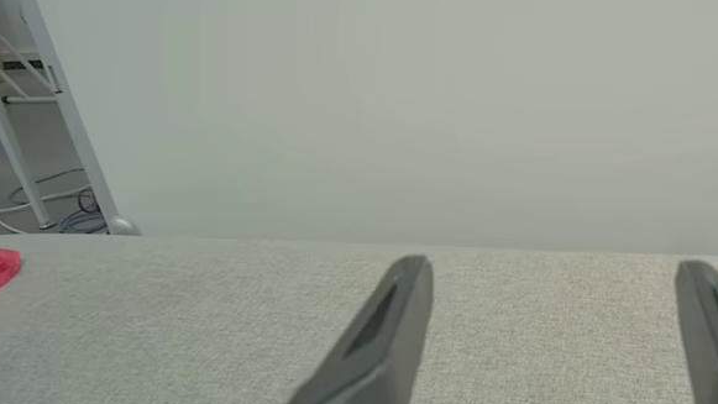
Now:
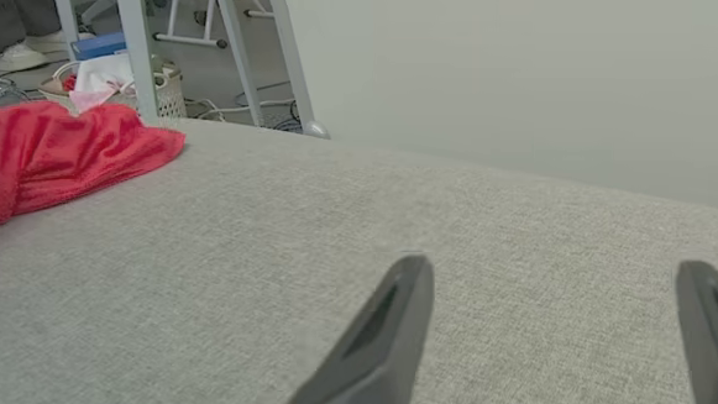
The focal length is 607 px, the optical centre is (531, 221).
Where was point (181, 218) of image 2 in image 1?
[45, 319]
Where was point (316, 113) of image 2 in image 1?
[116, 206]
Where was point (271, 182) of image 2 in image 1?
[113, 280]
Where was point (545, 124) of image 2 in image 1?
[338, 195]
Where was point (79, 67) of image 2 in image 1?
out of view
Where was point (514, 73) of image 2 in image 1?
[306, 157]
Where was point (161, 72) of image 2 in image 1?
out of view
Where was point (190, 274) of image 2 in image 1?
[71, 356]
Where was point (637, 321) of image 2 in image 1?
hidden
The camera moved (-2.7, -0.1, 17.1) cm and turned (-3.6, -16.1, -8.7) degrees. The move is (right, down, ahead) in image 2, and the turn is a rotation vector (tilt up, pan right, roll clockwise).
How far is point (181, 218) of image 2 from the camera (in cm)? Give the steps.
Same point in image 1: (45, 319)
Lens distortion: too large to triangulate
Estimated depth ≈ 32.6 cm
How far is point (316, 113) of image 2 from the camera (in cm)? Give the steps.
Same point in image 1: (116, 206)
Lens distortion: small
Corrected for the turn = (116, 206) rotated by (3.6, 16.1, 8.7) degrees = (337, 129)
Parallax in x = 337 - 316 = 21 px
Pixels from centre = 337 - 531 = -194 px
Depth = (focal length * move right - pixels from centre * move ahead) / parallax = (607 * (-2.7) - (-194) * 17.1) / 21 = (-1638.9 - (-3317.4)) / 21 = 1678.5 / 21 = 79.9 cm
